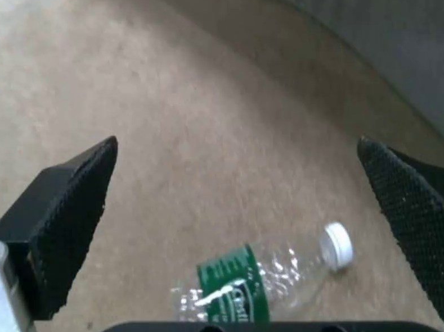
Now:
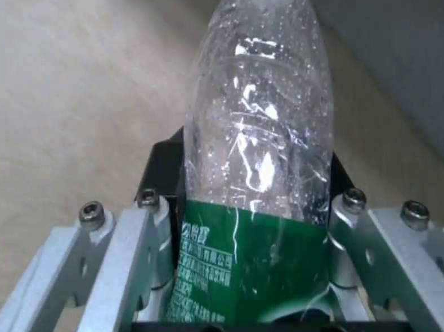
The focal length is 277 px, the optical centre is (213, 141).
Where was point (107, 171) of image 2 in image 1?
[166, 187]
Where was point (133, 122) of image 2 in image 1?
[183, 145]
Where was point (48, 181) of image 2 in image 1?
[121, 198]
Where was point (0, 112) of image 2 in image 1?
[81, 148]
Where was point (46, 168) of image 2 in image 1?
[119, 189]
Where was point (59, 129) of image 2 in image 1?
[126, 157]
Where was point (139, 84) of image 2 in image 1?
[184, 113]
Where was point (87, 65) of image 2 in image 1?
[142, 103]
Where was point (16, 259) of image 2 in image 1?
[104, 259]
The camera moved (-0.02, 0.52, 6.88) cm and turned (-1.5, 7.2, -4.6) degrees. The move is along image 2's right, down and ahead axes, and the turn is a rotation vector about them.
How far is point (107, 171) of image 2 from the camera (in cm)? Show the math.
Match in image 1: (166, 187)
Lens distortion: small, but non-square pixels can throw off triangulation
Depth ≈ 29.5 cm
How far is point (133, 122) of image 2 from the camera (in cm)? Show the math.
Match in image 1: (183, 145)
Lens distortion: small
With the camera's turn undone = (183, 145) rotated by (1.5, -7.2, 4.6) degrees = (147, 134)
Disparity in x = 147 − 133 = 14 px
Pixels from centre = 147 − 213 = -66 px
Depth = (focal length × move right − pixels from centre × move ahead) ÷ disparity = (277 × (-0.02) − (-66) × 6.88) ÷ 14 = (-5.54 − (-454.08)) ÷ 14 = 448.54 ÷ 14 = 32.0 cm
